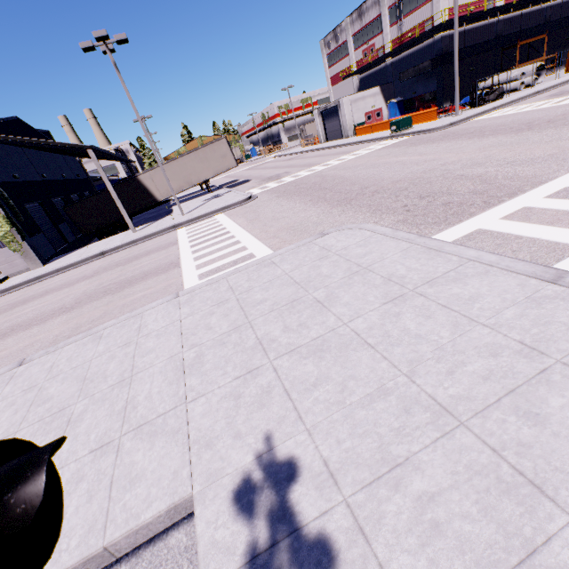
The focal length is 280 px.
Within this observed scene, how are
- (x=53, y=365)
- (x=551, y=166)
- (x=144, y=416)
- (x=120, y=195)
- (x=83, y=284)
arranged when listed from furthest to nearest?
(x=120, y=195)
(x=83, y=284)
(x=551, y=166)
(x=53, y=365)
(x=144, y=416)

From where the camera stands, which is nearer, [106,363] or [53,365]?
[106,363]

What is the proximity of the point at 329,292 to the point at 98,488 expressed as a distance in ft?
13.5

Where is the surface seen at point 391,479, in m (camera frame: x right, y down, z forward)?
(0.89, 1.62, 2.36)

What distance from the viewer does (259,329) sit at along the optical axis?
485cm

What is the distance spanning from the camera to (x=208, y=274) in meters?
8.74

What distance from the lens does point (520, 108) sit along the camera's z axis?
1958 centimetres

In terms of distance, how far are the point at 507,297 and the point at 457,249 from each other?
5.35ft

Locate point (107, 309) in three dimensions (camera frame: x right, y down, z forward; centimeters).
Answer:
(-533, 76, 855)

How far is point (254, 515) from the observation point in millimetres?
2424

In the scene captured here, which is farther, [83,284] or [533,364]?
[83,284]

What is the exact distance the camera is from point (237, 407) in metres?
3.50

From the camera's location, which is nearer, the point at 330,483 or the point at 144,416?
the point at 330,483

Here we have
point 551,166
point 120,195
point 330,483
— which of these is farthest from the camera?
point 120,195

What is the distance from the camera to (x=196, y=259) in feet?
34.5

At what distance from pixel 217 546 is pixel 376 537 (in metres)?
1.27

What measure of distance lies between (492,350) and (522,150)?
11467mm

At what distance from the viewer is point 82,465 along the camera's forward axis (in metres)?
3.40

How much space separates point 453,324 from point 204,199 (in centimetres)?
2423

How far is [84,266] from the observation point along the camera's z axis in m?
15.4

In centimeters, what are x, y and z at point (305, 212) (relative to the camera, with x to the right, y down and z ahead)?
(87, -298, 1183)

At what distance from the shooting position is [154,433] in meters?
3.51

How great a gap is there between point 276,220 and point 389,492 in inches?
431
